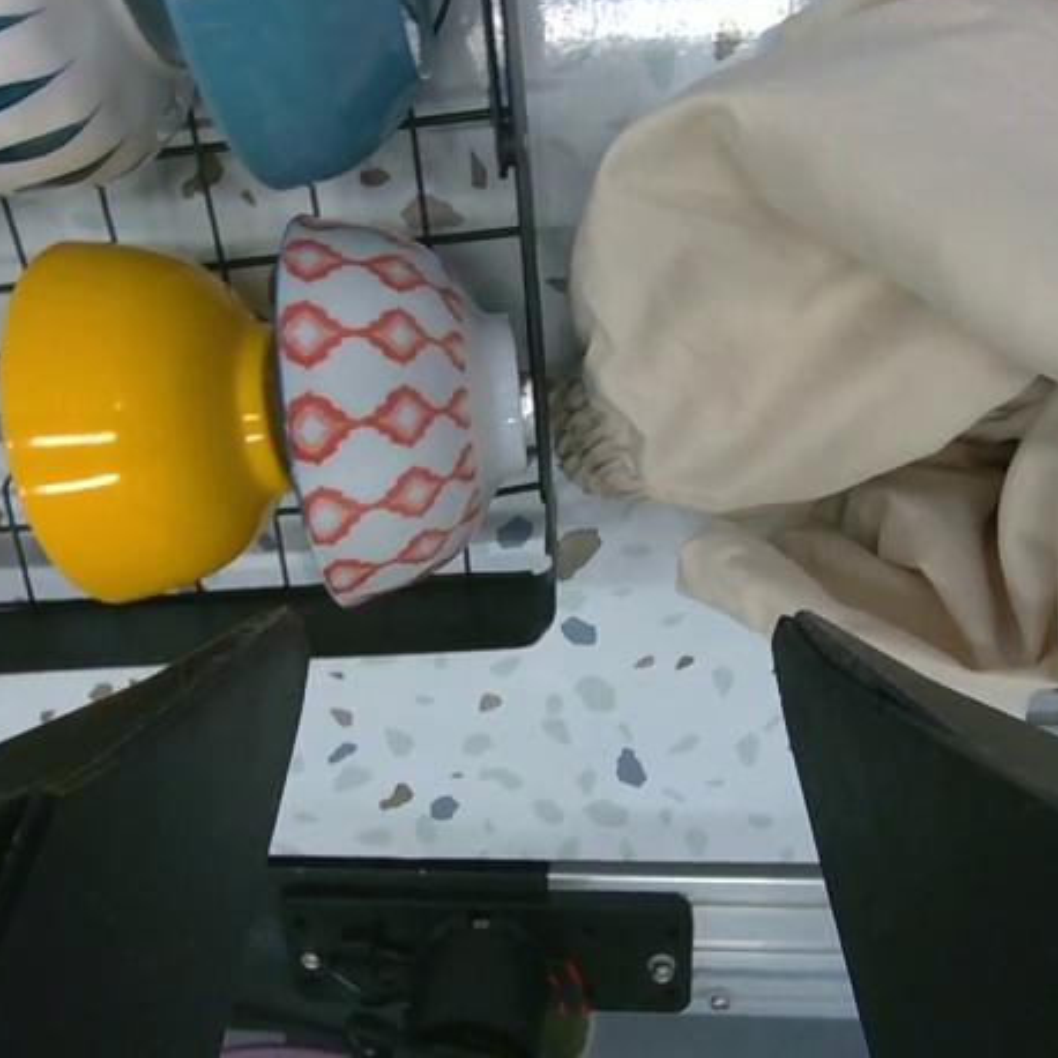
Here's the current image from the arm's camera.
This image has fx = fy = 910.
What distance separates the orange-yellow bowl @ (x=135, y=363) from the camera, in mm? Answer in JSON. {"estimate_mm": 238}
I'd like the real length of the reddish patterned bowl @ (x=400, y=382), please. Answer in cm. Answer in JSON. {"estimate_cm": 9.5}
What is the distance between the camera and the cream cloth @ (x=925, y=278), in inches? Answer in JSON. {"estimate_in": 8.2}
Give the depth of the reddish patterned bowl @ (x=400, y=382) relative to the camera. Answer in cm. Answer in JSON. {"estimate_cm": 22.7}
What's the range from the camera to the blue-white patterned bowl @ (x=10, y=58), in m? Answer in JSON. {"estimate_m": 0.204}
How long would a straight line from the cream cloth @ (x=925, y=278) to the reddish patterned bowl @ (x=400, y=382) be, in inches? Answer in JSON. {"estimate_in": 5.0}
